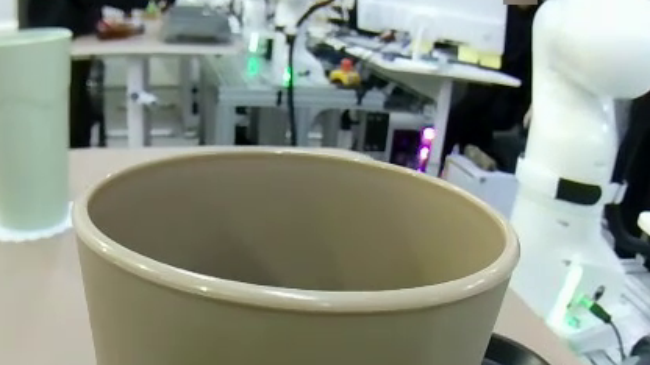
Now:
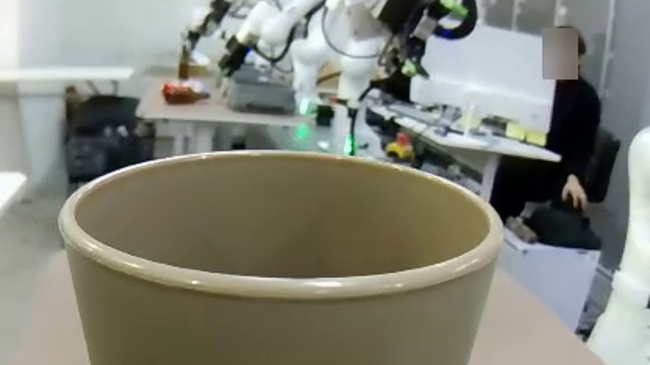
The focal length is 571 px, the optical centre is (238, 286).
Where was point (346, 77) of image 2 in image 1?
[282, 3]
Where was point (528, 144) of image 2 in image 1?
[484, 68]
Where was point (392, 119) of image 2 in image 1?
[343, 49]
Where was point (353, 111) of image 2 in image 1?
[291, 37]
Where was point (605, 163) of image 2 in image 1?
hidden
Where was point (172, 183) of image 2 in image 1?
moved
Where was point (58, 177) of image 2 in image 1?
hidden
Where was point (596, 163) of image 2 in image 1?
hidden
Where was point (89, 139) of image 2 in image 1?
hidden
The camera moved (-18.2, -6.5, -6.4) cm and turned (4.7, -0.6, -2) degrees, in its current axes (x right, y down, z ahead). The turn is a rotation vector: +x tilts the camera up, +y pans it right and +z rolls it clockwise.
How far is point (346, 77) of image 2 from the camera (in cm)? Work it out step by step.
Same point in image 1: (282, 3)
Lens distortion: too large to triangulate
Depth by eye ~ 191.1 cm
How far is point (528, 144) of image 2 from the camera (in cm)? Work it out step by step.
Same point in image 1: (484, 68)
Lens distortion: too large to triangulate
Depth by eye ~ 201.8 cm
